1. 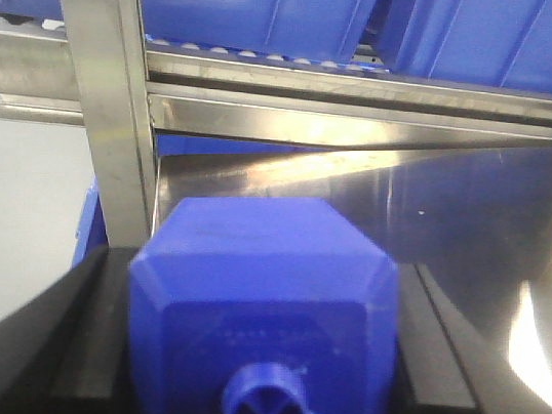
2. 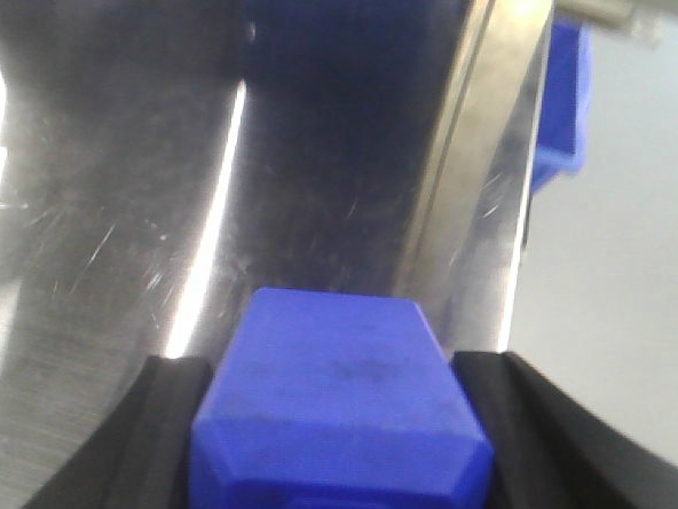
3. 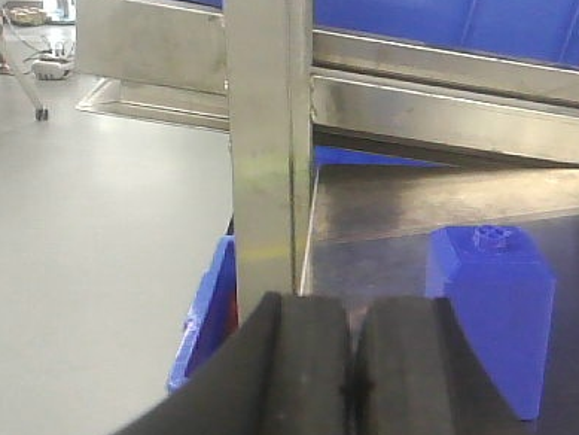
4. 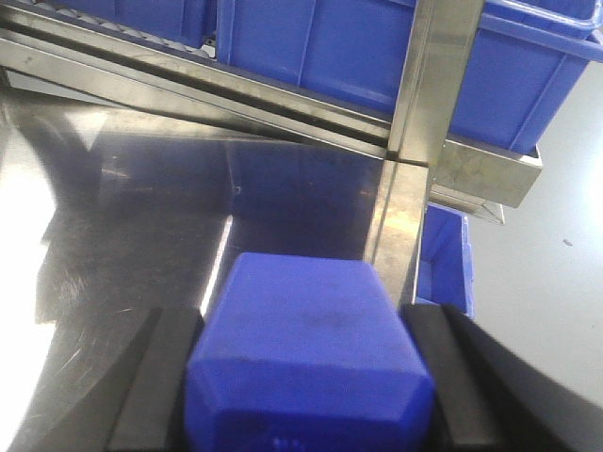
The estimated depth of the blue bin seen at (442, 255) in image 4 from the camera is 1.289 metres.
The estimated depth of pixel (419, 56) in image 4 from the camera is 0.513 metres.
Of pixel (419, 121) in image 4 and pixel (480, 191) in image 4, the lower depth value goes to pixel (419, 121) in image 4.
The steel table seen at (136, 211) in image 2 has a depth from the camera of 0.312 metres.
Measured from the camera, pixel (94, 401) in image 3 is 1.470 metres away.
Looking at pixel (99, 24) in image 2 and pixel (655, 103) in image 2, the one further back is pixel (655, 103) in image 2.
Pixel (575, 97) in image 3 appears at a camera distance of 0.598 metres.
